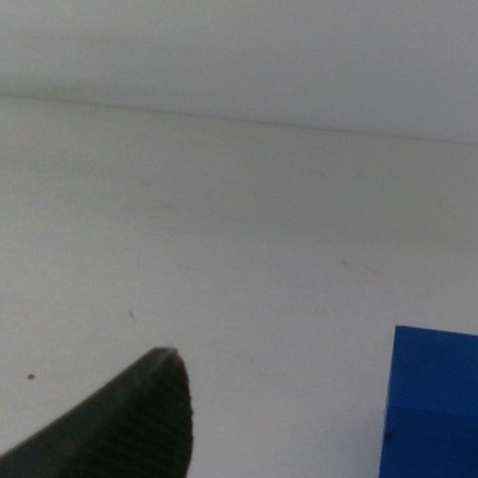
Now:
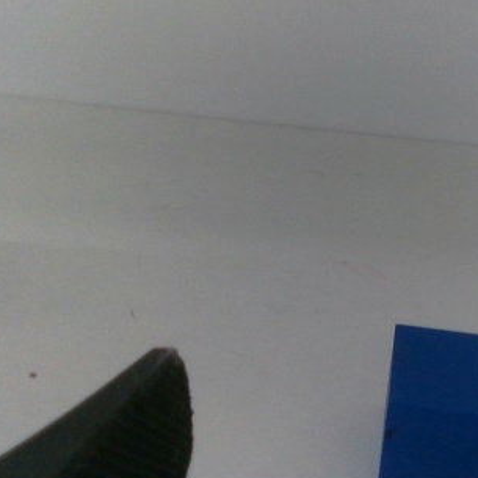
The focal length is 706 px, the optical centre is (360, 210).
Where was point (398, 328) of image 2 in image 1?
[399, 329]
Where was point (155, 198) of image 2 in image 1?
[154, 197]
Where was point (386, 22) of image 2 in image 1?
[385, 21]
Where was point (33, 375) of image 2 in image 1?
[31, 376]
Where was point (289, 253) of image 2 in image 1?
[288, 253]
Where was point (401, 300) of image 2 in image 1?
[402, 300]
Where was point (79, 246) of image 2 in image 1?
[77, 247]
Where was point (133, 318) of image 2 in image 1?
[132, 319]
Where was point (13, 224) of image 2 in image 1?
[11, 225]
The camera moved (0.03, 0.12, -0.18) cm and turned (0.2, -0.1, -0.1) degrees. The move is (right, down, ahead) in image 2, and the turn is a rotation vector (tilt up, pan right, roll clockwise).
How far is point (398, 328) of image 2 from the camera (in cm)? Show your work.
Same point in image 1: (399, 329)
Lens distortion: small
Corrected for the turn = (399, 329) rotated by (-0.2, 0.1, 0.1) degrees = (400, 332)
Disparity in y = 332 - 328 = 4 px, too small to triangulate
Depth ~ 30.5 cm
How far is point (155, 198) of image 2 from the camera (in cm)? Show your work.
Same point in image 1: (154, 197)
Lens distortion: small
Corrected for the turn = (154, 197) rotated by (-0.2, 0.1, 0.1) degrees = (155, 199)
Disparity in y = 199 - 198 = 1 px, too small to triangulate
Depth ~ 50.4 cm
